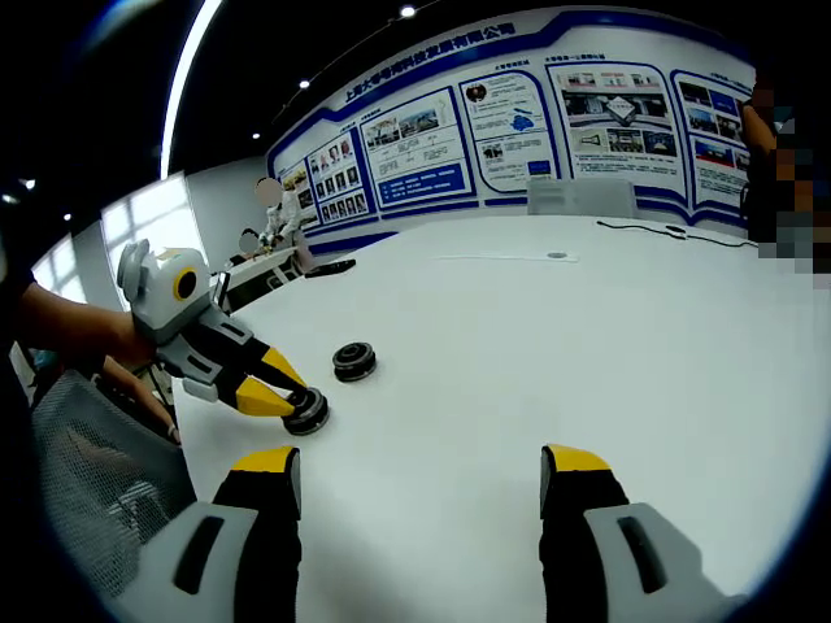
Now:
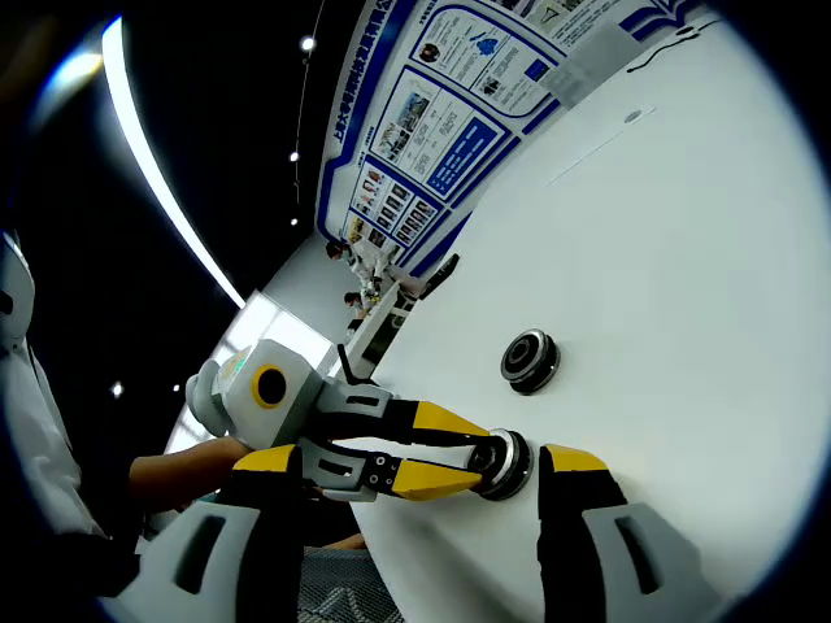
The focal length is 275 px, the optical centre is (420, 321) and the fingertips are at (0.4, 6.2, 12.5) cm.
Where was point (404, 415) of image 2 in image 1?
[257, 351]
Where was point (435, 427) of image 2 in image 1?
[275, 366]
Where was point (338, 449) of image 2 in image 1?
[204, 353]
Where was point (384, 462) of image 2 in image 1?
[235, 373]
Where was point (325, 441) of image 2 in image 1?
[195, 344]
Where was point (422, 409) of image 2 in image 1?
[270, 352]
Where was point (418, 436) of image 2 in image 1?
[261, 369]
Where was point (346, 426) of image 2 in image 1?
[214, 340]
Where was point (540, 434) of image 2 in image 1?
[337, 405]
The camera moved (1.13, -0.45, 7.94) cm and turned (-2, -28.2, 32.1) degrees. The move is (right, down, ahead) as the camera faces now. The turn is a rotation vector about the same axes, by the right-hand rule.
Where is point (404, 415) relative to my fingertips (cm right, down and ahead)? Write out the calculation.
In image 1: (257, 351)
Lens distortion: too large to triangulate
Depth by eye ≈ 16.4 cm
Right of the camera ≈ -1.0 cm
Down from the camera ≈ 5.9 cm
From the fingertips = (right, down, depth) - fingertips = (-1.0, 5.9, 16.4) - (0.4, 6.2, 12.5) = (-1.4, -0.3, 3.9) cm
Between the fingers? no
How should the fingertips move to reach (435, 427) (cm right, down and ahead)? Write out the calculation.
In image 1: (275, 366)
Lens distortion: too large to triangulate
Depth by eye ≈ 15.2 cm
Right of the camera ≈ 0.9 cm
Down from the camera ≈ 6.2 cm
From the fingertips = (right, down, depth) - fingertips = (0.9, 6.2, 15.2) - (0.4, 6.2, 12.5) = (0.5, 0.0, 2.7) cm
Between the fingers? no
